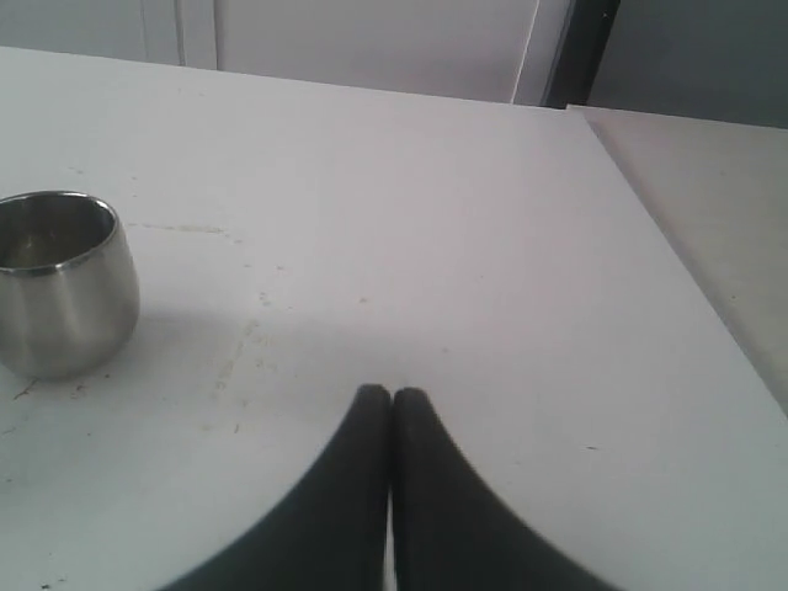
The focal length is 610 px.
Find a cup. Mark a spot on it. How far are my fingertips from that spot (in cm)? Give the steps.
Where the fingertips would meet: pixel (400, 438), depth ≈ 12.0 cm
Cup: pixel (62, 285), depth ≈ 28.7 cm
Forward = object depth - fingertip depth = 28.7 - 12.0 = 16.7 cm
Right of the fingertips ≈ -15.6 cm
Down from the fingertips ≈ -2.6 cm
Distance = √(forward² + right² + down²) = √(16.7² + (-15.6)² + (-2.6)²) = 23.0 cm
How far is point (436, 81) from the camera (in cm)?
87.1
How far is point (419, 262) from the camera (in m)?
0.47
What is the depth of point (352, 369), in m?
0.36
